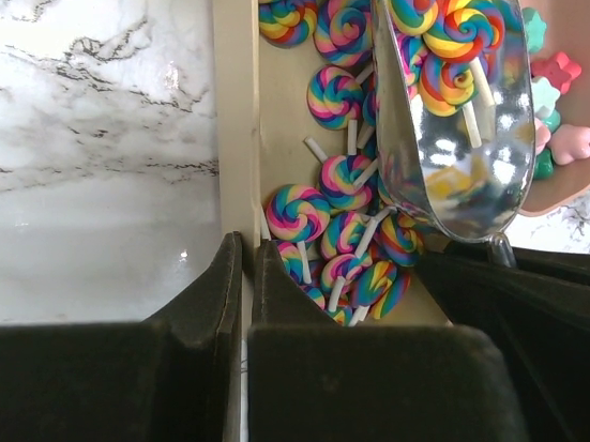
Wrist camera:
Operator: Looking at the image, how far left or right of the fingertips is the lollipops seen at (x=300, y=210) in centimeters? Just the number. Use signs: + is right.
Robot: 1.6
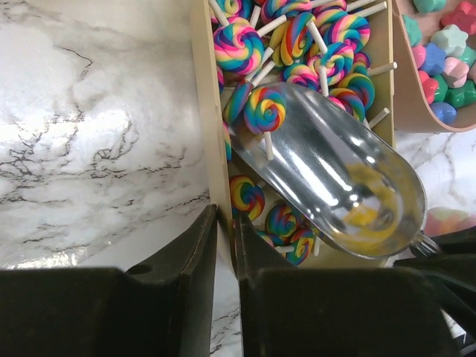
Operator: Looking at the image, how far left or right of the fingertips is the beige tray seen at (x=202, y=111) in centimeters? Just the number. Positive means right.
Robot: -1.3
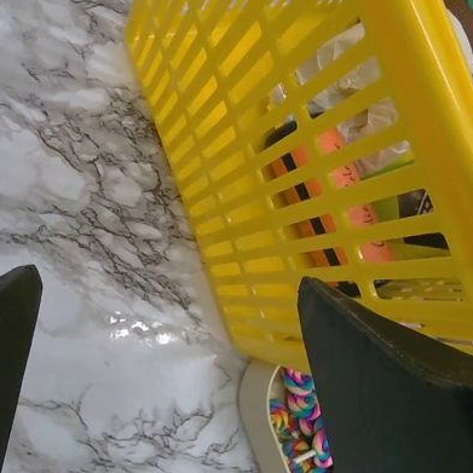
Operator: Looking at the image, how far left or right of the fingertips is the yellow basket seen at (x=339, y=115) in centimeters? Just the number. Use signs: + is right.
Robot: 6.2
